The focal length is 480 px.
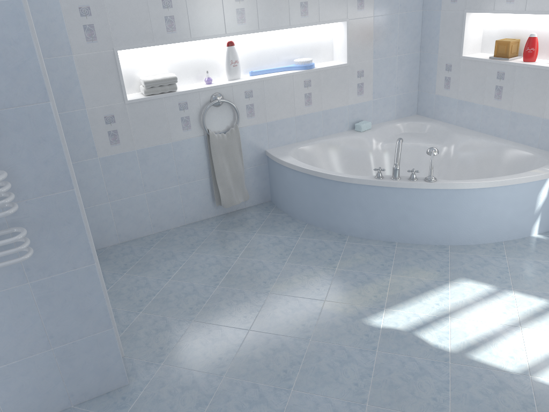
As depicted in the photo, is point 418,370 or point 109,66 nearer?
point 418,370

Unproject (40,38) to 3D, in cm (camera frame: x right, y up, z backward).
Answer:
(-138, 99, -281)

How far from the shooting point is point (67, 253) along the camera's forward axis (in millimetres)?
1879

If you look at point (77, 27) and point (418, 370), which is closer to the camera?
point (418, 370)

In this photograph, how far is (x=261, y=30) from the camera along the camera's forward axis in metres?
3.40

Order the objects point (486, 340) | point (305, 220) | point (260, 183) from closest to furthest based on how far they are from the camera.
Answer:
1. point (486, 340)
2. point (305, 220)
3. point (260, 183)

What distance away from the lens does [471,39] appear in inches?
146

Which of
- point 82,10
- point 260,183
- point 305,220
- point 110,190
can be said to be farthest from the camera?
point 260,183

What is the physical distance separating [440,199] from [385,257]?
0.51 meters

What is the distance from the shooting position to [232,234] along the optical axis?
3488 mm

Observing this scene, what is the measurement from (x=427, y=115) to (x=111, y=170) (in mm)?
2725

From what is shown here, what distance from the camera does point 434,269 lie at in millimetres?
2888

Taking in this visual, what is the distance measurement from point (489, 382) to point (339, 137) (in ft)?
7.62

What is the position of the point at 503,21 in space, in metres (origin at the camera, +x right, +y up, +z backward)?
(1.71, 1.38, -3.55)

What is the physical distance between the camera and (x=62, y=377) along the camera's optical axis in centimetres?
206

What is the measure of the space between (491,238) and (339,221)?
3.26 ft

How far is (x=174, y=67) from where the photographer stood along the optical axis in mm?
3409

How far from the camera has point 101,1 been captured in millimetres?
2886

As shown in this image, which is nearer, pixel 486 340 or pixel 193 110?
pixel 486 340

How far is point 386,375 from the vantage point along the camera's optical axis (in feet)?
7.10

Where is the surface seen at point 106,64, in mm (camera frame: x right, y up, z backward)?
(-1068, 901, -3021)

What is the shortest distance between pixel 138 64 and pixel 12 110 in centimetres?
180

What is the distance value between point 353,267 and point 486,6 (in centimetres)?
214
